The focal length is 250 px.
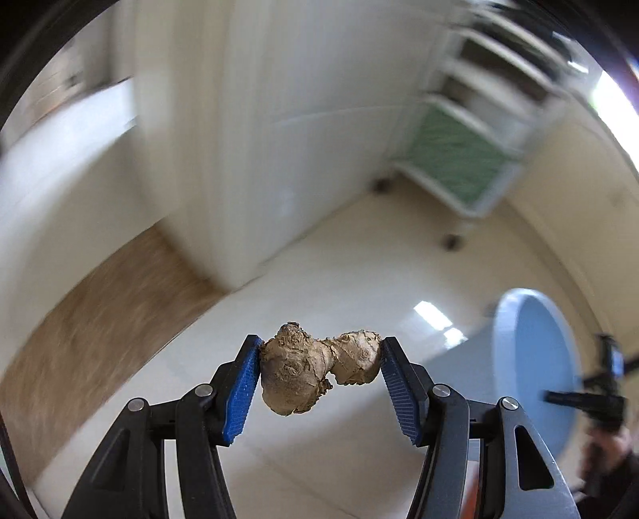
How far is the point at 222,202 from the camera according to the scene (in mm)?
227

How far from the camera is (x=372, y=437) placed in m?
0.30

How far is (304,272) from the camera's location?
42.5 cm

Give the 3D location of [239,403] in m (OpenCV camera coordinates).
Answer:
(-0.030, 0.045, 0.079)

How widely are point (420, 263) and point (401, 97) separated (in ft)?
1.19

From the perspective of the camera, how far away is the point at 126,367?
244mm

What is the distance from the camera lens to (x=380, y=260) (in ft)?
1.63

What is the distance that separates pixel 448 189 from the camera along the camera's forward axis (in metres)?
0.56

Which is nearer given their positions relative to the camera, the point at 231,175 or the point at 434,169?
the point at 231,175

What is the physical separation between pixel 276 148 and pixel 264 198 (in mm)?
67

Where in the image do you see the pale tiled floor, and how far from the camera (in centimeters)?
[303, 279], 41.6 centimeters

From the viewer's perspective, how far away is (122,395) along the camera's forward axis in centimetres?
22.5

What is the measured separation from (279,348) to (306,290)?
0.31m

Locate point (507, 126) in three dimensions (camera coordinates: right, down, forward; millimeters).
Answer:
(423, -347, 380)

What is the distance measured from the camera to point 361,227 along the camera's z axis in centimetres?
53.2

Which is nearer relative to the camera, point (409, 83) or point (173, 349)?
point (173, 349)

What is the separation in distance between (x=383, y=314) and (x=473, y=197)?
1.328 feet

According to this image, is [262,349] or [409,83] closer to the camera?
[262,349]
